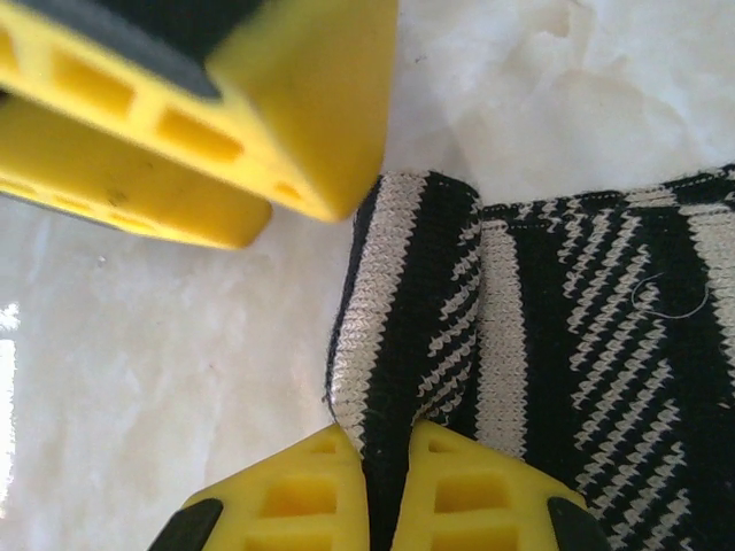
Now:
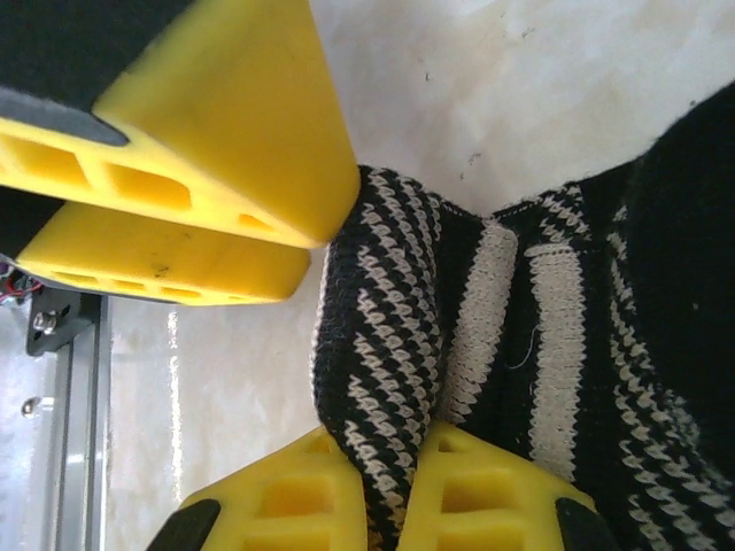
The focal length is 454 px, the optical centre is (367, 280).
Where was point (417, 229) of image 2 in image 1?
moved
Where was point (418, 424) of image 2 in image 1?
moved
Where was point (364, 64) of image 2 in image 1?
hidden
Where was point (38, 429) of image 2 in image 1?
out of view
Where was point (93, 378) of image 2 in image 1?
out of view
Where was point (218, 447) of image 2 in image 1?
[79, 421]
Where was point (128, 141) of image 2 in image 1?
moved
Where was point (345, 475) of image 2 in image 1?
on the gripper
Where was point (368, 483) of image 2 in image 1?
on the gripper
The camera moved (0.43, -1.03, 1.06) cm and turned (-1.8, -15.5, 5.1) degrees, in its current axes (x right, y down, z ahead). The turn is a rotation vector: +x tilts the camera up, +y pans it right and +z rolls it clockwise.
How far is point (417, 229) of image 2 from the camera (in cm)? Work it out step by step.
Match in image 1: it moved, so can't triangulate
Depth: about 8.2 cm
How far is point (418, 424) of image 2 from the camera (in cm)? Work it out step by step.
Match in image 1: it moved, so can't triangulate
Depth: about 7.7 cm
